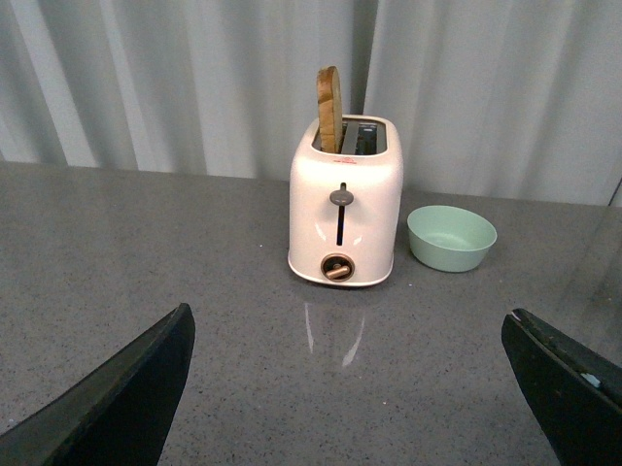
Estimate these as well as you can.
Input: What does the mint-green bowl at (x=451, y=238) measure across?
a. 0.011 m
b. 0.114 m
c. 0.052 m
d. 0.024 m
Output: b. 0.114 m
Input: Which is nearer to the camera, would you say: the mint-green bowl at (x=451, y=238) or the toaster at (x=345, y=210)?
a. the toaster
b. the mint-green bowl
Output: a. the toaster
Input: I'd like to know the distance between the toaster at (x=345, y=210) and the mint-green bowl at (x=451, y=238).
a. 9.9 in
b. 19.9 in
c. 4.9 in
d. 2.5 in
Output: a. 9.9 in
